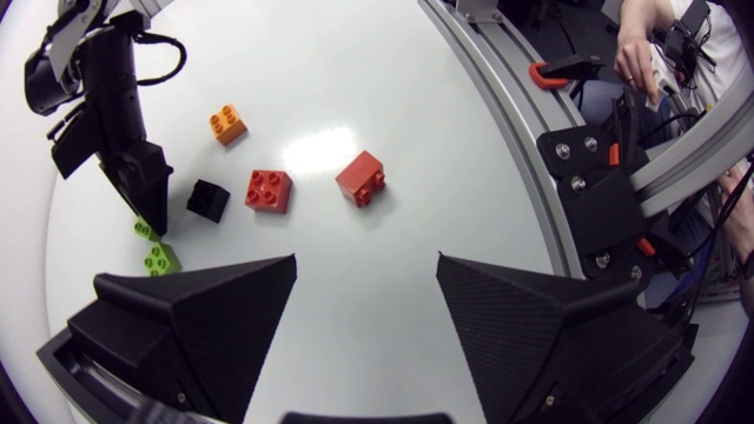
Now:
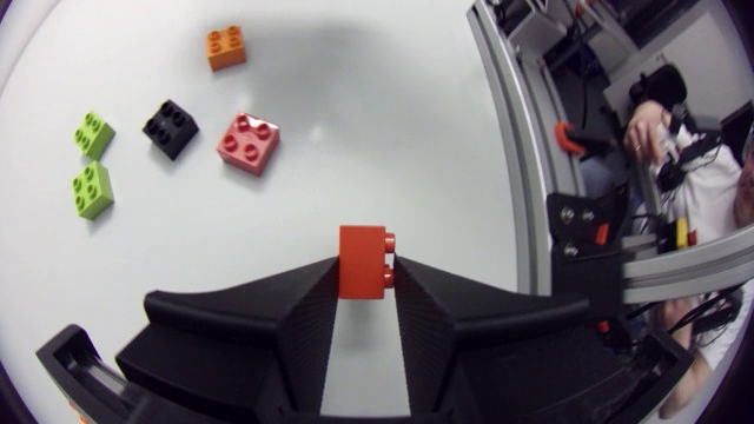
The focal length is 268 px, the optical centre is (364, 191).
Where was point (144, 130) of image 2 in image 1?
[188, 207]
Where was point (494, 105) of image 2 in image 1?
[468, 76]
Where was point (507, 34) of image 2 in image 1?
[454, 5]
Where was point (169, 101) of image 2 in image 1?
[199, 181]
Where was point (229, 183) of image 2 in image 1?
[263, 227]
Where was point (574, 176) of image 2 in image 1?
[566, 110]
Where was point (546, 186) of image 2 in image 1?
[532, 131]
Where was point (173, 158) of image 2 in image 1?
[217, 221]
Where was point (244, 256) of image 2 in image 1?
hidden
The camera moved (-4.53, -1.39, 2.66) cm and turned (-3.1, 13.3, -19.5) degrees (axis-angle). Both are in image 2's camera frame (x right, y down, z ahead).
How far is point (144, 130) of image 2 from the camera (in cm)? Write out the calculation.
Same point in image 1: (188, 207)
Lens distortion: too large to triangulate
Depth: about 13.8 cm
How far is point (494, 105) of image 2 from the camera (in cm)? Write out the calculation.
Same point in image 1: (468, 76)
Lens distortion: too large to triangulate
Depth: about 24.7 cm
